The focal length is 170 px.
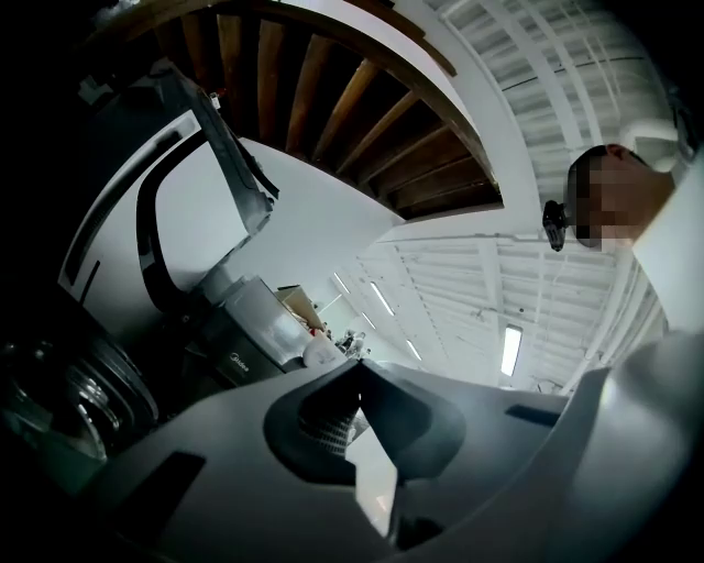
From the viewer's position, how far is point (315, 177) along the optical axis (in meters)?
1.574

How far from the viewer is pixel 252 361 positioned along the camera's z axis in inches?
11.24

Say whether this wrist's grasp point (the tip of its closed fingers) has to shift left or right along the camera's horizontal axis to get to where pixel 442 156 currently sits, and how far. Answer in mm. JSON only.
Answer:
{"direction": "right", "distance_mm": 632}

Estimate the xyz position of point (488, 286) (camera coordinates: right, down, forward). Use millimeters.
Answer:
(1517, 87, 1578)

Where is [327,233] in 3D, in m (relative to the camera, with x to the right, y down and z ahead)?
(-0.296, -0.493, 1.764)

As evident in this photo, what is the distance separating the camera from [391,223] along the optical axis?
6.821 feet

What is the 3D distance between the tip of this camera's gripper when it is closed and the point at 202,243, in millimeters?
529

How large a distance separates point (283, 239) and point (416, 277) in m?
2.386

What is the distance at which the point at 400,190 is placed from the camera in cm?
173.4

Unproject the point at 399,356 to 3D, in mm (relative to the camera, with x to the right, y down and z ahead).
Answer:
(1700, 2931, 5775)

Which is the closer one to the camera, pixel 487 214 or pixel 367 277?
pixel 487 214

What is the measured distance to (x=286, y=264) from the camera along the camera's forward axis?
1.635 meters

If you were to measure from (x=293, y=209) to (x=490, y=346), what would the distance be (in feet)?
11.793

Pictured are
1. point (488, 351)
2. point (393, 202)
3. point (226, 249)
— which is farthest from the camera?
point (488, 351)

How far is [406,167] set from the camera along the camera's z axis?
4.199ft

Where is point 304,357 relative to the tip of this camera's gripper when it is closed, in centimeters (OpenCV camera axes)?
(-15.4, 17.8, 33.7)

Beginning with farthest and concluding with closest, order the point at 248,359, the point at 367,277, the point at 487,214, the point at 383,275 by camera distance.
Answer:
1. the point at 367,277
2. the point at 383,275
3. the point at 487,214
4. the point at 248,359

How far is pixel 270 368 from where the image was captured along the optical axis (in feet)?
0.985

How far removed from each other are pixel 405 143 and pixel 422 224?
947 mm

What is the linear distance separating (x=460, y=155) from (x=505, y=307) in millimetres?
1901

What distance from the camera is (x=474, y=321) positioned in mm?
2319

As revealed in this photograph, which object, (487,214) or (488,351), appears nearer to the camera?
(487,214)

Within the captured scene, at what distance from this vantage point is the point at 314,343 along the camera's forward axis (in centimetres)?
46.1

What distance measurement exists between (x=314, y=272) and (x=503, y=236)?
182.5cm

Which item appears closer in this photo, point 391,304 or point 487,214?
point 487,214

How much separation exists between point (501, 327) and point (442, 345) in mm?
2263

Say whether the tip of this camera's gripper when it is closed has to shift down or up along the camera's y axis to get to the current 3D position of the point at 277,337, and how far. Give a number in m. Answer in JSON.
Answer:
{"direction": "down", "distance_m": 0.112}
